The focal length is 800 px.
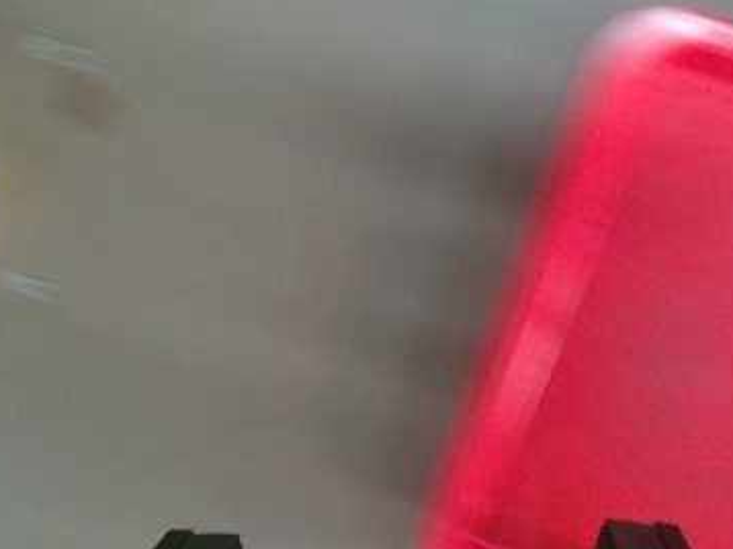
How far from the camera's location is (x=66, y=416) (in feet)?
1.623

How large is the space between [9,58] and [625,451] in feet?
1.261

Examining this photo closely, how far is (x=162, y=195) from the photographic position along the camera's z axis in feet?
1.435

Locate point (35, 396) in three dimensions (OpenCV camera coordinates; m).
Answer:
(-0.193, 0.072, 0.495)

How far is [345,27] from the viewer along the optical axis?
389mm

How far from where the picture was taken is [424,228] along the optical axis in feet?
1.344

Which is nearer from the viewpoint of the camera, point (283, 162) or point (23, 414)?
point (283, 162)

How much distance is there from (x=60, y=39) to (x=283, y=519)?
0.956 ft

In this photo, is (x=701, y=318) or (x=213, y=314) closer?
(x=701, y=318)

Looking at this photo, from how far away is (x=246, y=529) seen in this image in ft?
1.616

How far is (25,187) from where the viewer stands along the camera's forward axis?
454 mm

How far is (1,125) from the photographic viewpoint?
0.446 m

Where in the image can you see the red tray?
[510, 392]

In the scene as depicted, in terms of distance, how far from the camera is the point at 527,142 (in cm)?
38.5

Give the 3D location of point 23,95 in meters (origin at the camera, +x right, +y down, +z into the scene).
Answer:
(-0.176, -0.093, 0.438)

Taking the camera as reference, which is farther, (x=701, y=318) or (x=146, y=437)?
(x=146, y=437)

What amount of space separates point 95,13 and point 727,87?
12.23 inches

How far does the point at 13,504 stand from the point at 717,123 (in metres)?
0.472
